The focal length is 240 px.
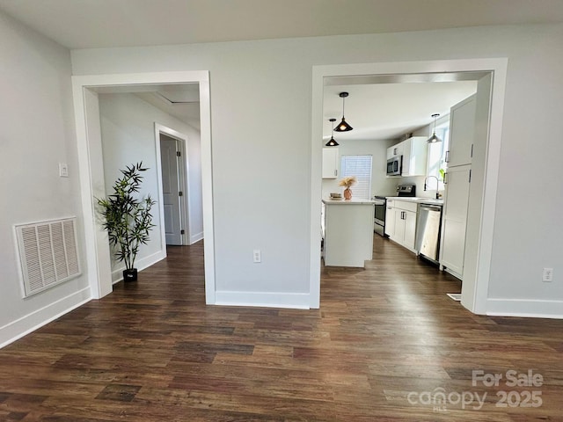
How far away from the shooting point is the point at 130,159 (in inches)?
125

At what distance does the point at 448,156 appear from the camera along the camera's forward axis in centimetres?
310

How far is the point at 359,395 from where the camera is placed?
4.31ft

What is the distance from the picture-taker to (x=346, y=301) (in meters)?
2.39

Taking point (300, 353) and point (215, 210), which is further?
point (215, 210)

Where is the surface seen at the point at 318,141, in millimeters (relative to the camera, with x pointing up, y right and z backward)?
(608, 318, -2068)

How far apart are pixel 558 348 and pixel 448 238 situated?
1612mm

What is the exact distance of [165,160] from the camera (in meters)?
4.61

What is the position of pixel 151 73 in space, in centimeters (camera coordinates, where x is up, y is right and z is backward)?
(125, -118, -216)

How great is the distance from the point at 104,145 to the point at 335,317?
3.09 meters

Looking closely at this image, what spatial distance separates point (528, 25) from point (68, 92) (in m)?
3.96

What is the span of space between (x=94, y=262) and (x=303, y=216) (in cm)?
219

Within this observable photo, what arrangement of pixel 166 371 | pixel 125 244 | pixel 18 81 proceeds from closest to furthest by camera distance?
1. pixel 166 371
2. pixel 18 81
3. pixel 125 244

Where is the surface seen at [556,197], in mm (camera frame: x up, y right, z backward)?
(115, 2319, -2006)

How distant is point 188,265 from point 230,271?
154 centimetres

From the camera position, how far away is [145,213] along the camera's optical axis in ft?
10.6

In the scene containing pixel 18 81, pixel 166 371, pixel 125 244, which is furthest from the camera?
pixel 125 244

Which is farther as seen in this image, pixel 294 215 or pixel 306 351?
pixel 294 215

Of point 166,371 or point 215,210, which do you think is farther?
point 215,210

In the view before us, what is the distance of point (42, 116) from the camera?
200 centimetres

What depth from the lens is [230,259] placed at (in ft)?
7.61

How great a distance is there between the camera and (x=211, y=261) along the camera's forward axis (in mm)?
2309

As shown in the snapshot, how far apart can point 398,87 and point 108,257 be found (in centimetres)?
404
